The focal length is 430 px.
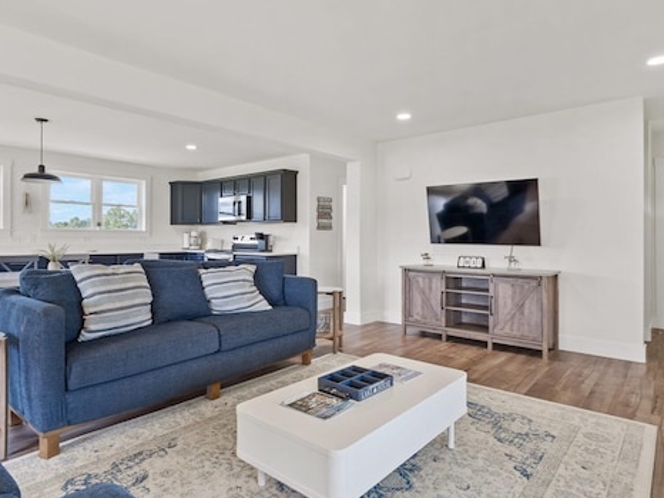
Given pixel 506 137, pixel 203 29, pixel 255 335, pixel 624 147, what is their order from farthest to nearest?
pixel 506 137, pixel 624 147, pixel 255 335, pixel 203 29

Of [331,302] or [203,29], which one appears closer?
[203,29]

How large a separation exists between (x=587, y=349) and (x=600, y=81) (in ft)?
7.96

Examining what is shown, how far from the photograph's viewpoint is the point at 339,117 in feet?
14.6

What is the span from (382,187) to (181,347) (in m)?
3.69

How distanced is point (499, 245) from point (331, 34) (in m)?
3.01

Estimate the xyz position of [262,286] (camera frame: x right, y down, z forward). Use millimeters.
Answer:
(-606, 322, 3732)

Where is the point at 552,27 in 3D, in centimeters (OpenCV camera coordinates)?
(131, -132, 252)

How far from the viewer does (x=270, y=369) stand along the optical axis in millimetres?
3576

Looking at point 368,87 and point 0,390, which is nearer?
point 0,390

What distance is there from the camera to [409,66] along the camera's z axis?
312cm

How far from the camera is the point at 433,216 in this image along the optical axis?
4.96m

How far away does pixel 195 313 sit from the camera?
3.18m

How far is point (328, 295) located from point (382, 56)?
7.35 feet

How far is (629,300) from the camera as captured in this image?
3971 mm

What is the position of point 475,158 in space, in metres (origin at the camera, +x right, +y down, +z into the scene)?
(1.61, -1.03, 4.83)

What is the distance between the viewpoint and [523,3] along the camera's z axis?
2.26 meters

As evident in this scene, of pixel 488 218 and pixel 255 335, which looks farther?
pixel 488 218

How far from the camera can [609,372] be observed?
3.60m

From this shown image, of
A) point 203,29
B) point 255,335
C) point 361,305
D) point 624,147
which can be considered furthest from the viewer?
point 361,305

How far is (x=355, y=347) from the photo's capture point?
4337 millimetres

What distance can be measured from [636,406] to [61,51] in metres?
4.39

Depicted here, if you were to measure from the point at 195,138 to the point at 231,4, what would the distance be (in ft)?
10.8
